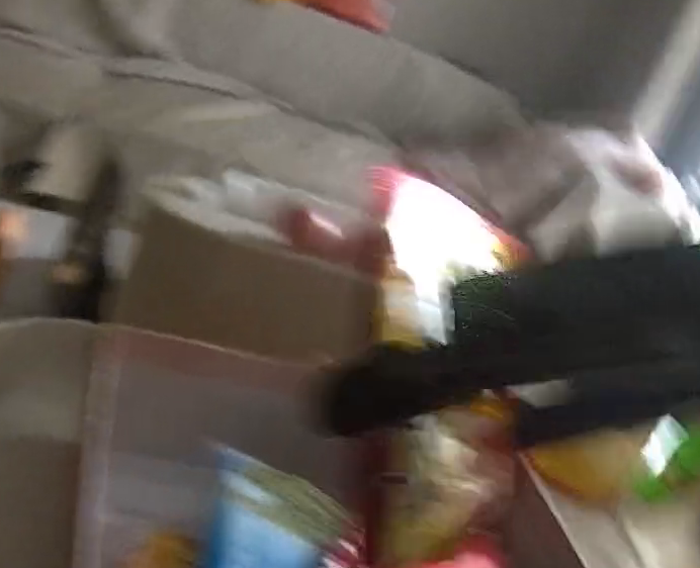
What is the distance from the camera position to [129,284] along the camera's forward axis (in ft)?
1.227

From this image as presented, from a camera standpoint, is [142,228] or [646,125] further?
[646,125]

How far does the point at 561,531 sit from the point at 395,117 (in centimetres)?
186.4

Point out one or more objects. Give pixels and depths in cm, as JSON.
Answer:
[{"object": "blue packet", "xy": [256, 556], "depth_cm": 24.4}]

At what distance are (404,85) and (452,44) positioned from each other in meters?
0.279

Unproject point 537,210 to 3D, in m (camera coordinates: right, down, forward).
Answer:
(0.409, -0.169, 1.648)

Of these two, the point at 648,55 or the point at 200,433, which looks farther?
the point at 648,55

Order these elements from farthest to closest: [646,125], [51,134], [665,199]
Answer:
[646,125], [665,199], [51,134]

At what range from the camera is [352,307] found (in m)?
0.373

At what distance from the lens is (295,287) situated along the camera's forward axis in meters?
0.366

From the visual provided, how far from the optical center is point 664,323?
0.123 metres

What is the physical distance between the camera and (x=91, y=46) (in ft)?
6.031

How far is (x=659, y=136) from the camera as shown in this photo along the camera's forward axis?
2001 mm

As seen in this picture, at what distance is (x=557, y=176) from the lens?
1.650m

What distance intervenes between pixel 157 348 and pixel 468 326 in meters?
0.202

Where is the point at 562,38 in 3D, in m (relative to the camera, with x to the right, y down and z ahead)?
(0.633, -0.797, 2.255)

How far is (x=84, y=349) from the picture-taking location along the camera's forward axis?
415mm

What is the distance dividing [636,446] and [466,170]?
4.542 feet
